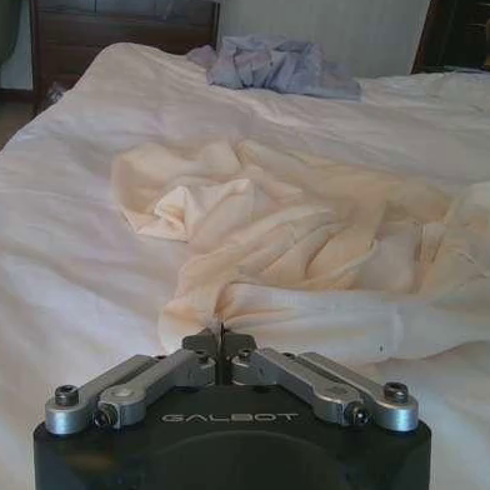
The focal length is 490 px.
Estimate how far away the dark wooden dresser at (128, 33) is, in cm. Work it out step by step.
Real size ≈ 113.4 cm
Opposite edges: (31, 38), (216, 30)
Apparent size = √((216 - 31)² + (38 - 30)²) = 185 px
Distance = focal length × real size / apparent size = 490 × 113.4 / 185 = 300.4 cm
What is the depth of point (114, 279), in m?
0.362
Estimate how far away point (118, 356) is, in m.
0.293
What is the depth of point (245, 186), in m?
0.413
